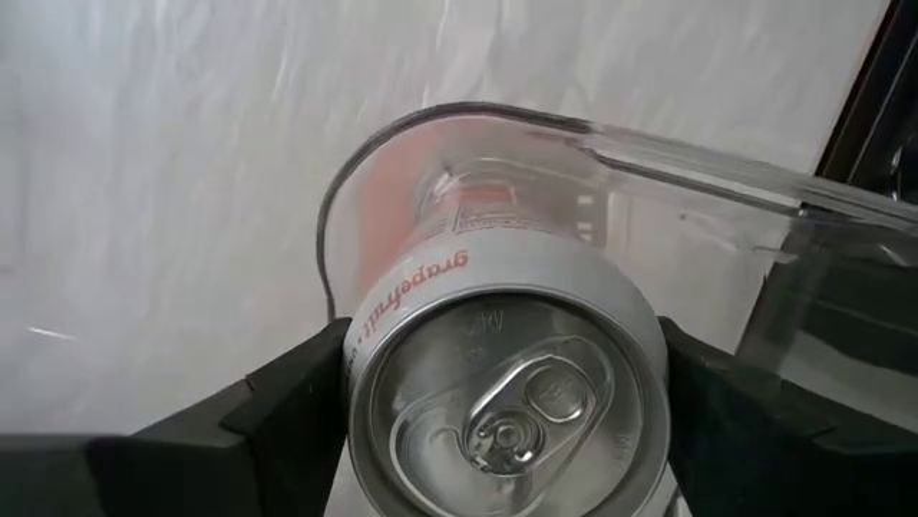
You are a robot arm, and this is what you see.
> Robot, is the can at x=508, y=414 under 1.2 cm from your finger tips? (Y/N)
N
